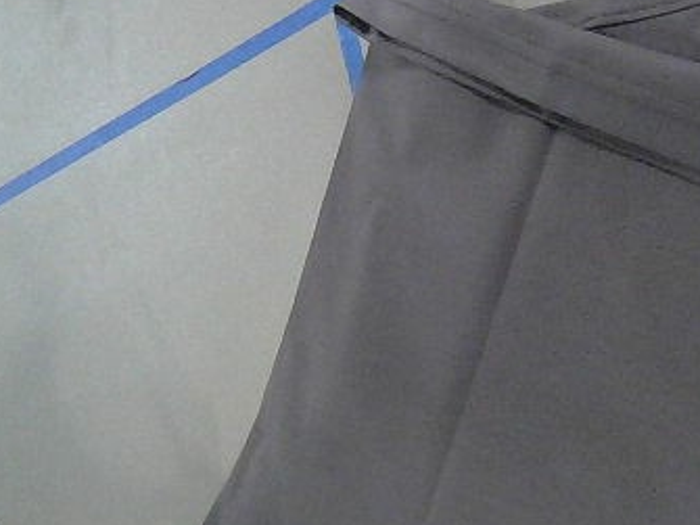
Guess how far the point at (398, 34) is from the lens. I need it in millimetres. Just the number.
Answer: 418
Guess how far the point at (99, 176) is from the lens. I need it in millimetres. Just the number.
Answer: 530
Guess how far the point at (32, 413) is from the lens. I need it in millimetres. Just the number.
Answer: 545
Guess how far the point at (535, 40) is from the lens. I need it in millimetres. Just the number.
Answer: 377
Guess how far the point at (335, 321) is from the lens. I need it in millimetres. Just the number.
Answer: 425
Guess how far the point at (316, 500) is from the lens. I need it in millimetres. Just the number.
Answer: 421
